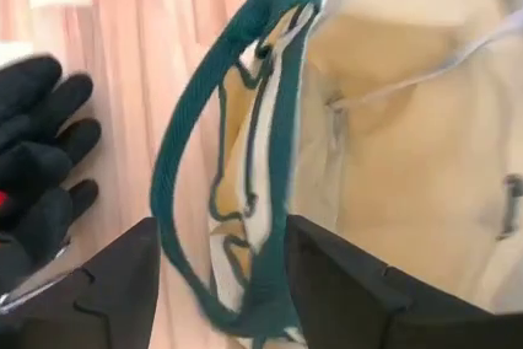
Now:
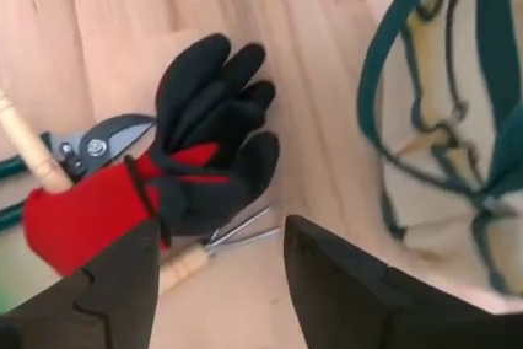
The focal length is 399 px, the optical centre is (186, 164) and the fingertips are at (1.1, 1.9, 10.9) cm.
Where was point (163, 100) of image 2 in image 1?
out of view
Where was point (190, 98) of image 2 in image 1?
out of view
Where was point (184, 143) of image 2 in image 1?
out of view
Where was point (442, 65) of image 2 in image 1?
[244, 145]
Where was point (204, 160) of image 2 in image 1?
out of view
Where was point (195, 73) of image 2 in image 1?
[7, 98]
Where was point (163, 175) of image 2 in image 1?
out of view
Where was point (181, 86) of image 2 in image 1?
out of view
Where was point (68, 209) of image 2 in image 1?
out of view
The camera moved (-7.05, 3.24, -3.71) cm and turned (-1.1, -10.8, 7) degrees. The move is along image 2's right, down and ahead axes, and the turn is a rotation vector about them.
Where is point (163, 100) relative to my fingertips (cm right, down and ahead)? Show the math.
Match in image 1: out of view, so can't triangulate
Depth by eye ≈ 26.8 cm
Right of the camera = (x - centre x) × depth / focal length = (163 - 186) × 26.8 / 399 = -1.5 cm
Down from the camera = (y - centre y) × depth / focal length = (100 - 164) × 26.8 / 399 = -4.3 cm
Offset = (right, down, depth) - fingertips = (-1.5, -4.3, 26.8) - (1.1, 1.9, 10.9) = (-2.6, -6.2, 15.9) cm
Between the fingers? no
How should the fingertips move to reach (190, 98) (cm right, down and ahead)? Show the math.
Match in image 1: out of view, so can't triangulate
Depth by eye ≈ 26.9 cm
Right of the camera = (x - centre x) × depth / focal length = (190 - 186) × 26.9 / 399 = 0.3 cm
Down from the camera = (y - centre y) × depth / focal length = (98 - 164) × 26.9 / 399 = -4.4 cm
Offset = (right, down, depth) - fingertips = (0.3, -4.4, 26.9) - (1.1, 1.9, 10.9) = (-0.8, -6.3, 16.0) cm
Between the fingers? no
